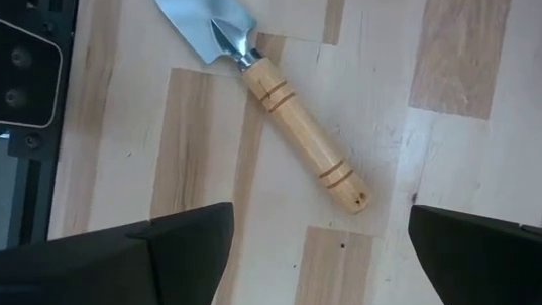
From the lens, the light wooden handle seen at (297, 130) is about 16.9 cm away.
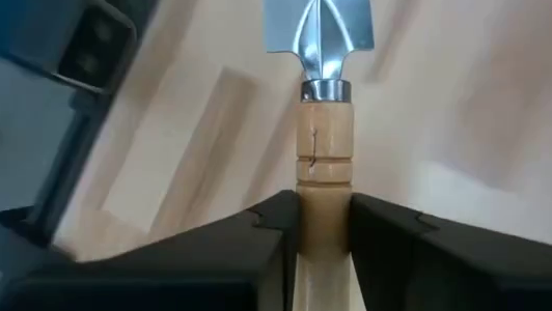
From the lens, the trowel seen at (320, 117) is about 9.4 cm away.
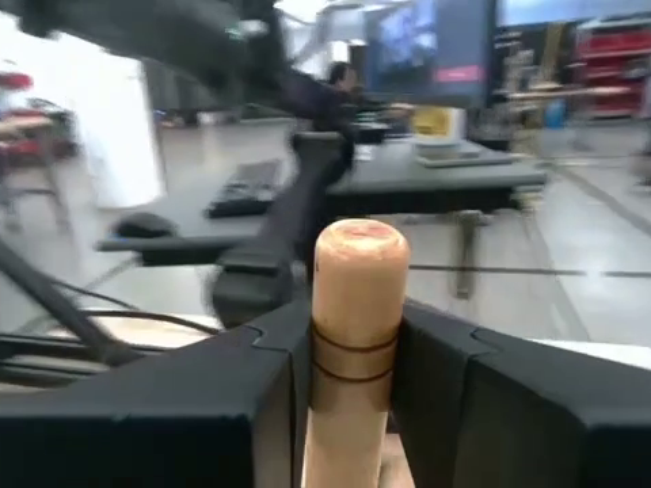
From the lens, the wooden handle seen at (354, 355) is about 8.5 cm away.
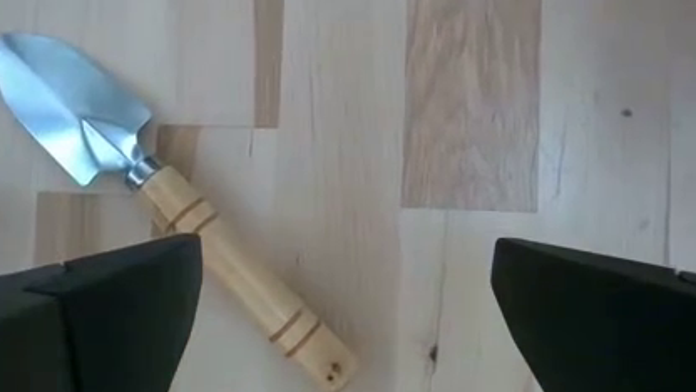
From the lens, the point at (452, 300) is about 19.3 cm away.
